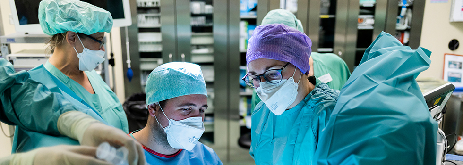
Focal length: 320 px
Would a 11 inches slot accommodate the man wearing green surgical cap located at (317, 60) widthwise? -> no
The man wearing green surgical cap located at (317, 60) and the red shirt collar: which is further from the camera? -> the man wearing green surgical cap
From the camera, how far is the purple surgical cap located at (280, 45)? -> around 39.0 inches
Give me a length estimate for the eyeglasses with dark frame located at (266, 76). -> around 6.0 inches
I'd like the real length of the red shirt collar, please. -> around 7.2 inches
